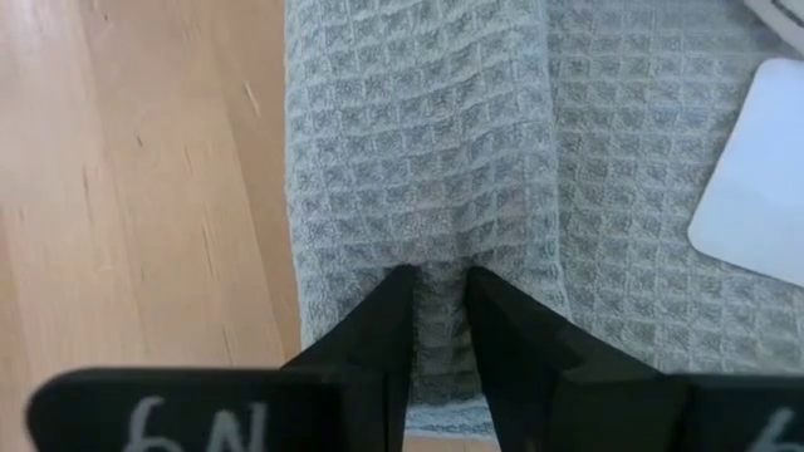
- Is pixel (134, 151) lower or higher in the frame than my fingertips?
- In the frame, pixel (134, 151) appears higher than the fingertips.
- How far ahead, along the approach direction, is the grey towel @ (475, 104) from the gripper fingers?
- About 0.5in, forward only.
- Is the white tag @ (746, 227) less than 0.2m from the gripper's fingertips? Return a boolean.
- True
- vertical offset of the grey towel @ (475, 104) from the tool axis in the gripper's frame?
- Move 1.9in up.
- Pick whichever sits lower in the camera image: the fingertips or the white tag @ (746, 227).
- The fingertips are lower in the camera image.
